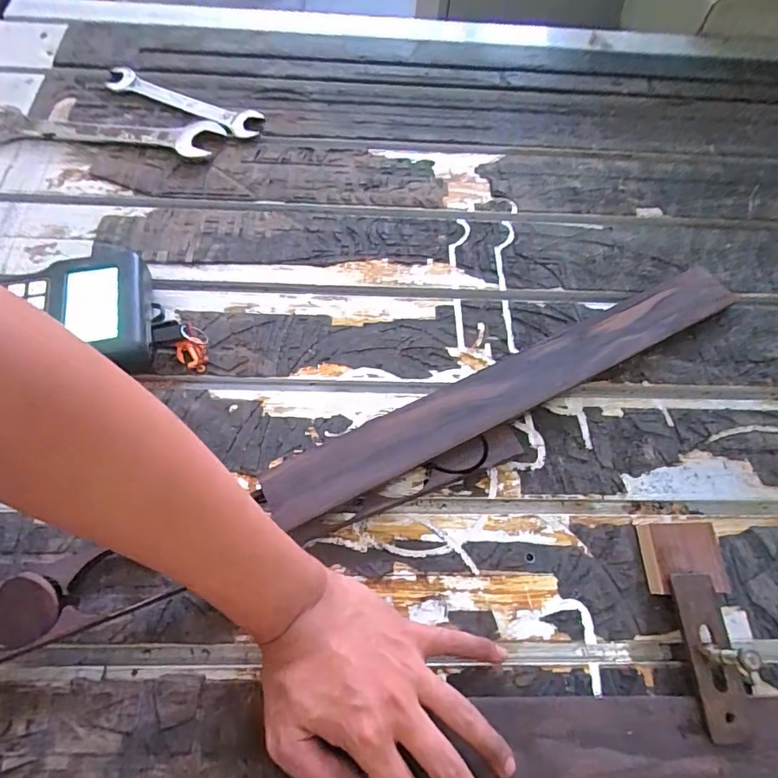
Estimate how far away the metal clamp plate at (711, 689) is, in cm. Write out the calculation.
Edge pixels: (691, 573), (734, 745)
Actual size across the view: about 11.6 cm
Apparent size = sqrt((734 - 691)^2 + (745 - 573)^2) = 177 px
Focal length: about 480 px
Depth = focal length * actual size / apparent size = 480 * 11.6 / 177 = 31.5 cm
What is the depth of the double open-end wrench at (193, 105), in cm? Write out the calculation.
Edge pixels: (108, 81), (258, 131)
Actual size across the view: about 17.9 cm
Apparent size = sqrt((258 - 108)^2 + (131 - 81)^2) = 158 px
Depth = focal length * actual size / apparent size = 480 * 17.9 / 158 = 54.4 cm
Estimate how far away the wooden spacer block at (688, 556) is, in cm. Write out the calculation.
Edge pixels: (641, 558), (723, 558)
Actual size across the view: about 5.9 cm
Apparent size = 723 - 641 = 82 px
Depth = focal length * actual size / apparent size = 480 * 5.9 / 82 = 34.5 cm
